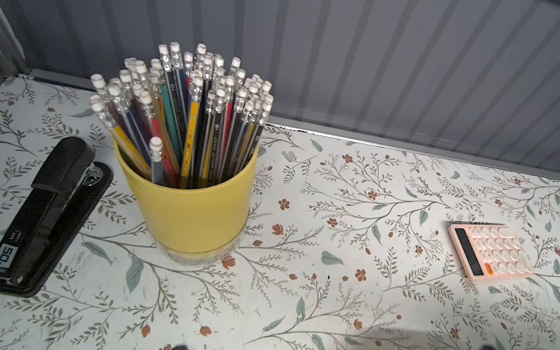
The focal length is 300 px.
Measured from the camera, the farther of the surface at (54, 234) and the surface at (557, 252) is the surface at (557, 252).
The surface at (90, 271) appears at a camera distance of 0.356m.
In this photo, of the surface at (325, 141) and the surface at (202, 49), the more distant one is the surface at (325, 141).
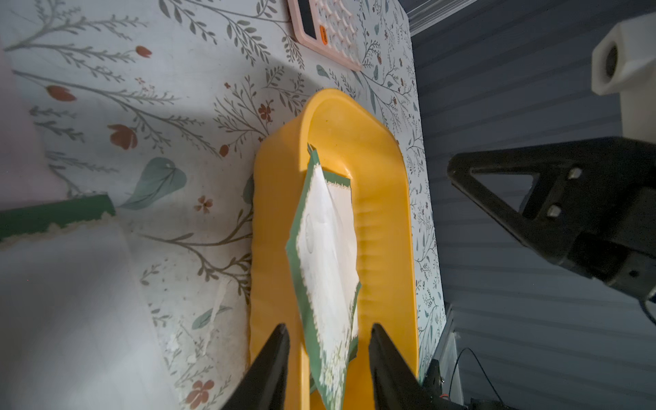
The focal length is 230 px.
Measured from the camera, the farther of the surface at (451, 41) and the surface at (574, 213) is the surface at (451, 41).
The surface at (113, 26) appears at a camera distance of 0.115m.
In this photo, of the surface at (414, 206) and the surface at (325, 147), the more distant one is the surface at (414, 206).
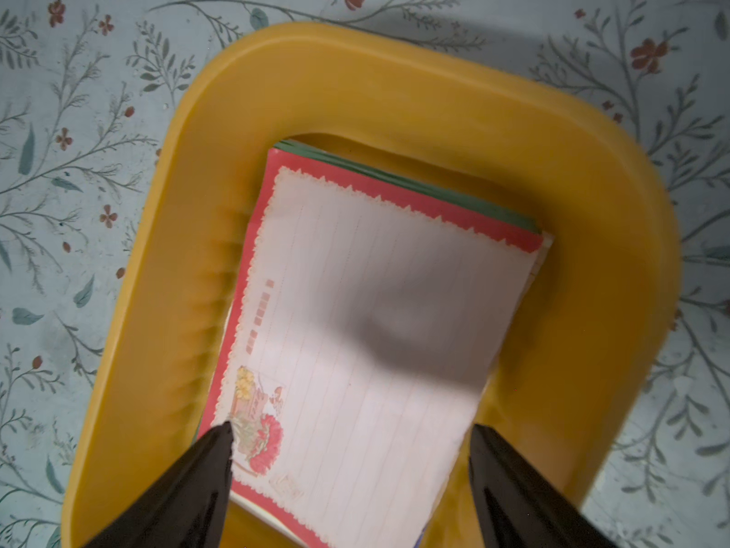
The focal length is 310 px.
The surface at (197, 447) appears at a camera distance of 0.078m.
